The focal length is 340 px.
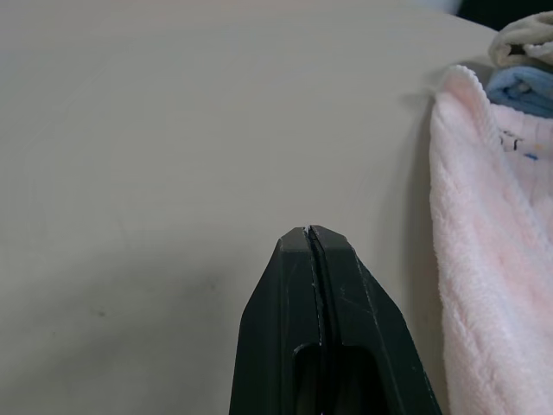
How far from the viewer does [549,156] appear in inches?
11.63

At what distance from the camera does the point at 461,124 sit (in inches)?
11.67

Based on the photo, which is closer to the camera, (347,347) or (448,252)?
(347,347)

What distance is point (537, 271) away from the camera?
0.618ft

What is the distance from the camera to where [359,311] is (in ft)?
0.207

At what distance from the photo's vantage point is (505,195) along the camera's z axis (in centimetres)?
24.2

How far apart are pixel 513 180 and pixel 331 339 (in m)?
0.257

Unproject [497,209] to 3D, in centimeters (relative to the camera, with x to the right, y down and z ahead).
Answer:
(14.9, 0.0, 22.5)

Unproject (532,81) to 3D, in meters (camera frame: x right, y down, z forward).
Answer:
(0.259, -0.130, 0.337)

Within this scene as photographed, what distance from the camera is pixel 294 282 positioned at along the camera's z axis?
67 mm

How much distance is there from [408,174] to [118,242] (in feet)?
0.662

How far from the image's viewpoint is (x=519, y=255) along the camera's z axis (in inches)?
7.48

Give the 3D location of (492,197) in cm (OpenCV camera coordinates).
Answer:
(15.1, -0.9, 23.4)

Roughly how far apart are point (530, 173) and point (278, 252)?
291 millimetres

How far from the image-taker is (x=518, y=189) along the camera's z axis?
24.4cm

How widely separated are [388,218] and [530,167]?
0.161 metres

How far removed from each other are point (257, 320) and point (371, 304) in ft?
0.073

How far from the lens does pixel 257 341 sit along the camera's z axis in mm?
60

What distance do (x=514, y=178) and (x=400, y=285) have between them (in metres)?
0.152
